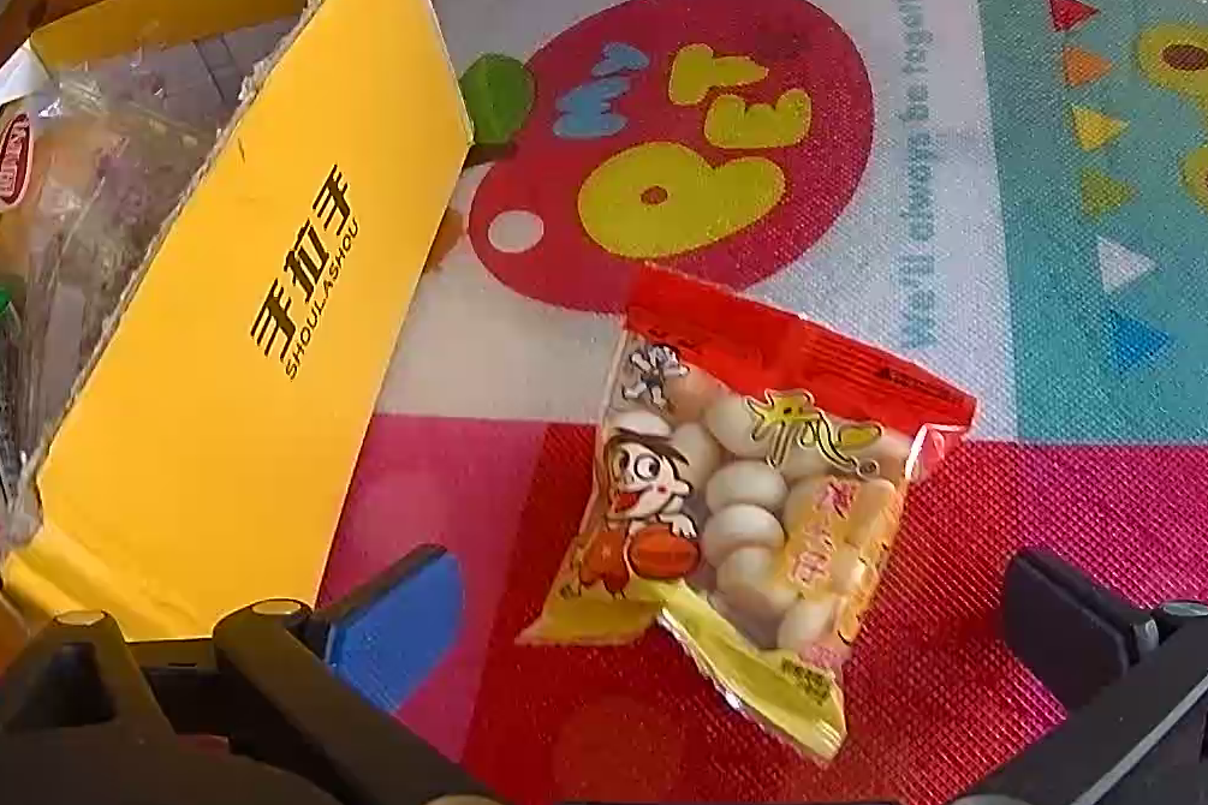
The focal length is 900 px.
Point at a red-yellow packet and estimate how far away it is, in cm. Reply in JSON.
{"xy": [760, 446], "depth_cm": 16.2}
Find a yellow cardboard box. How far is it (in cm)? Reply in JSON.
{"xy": [198, 463], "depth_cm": 13.9}
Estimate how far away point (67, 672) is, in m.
0.07
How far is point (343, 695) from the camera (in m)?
0.07
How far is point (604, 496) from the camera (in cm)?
15.8
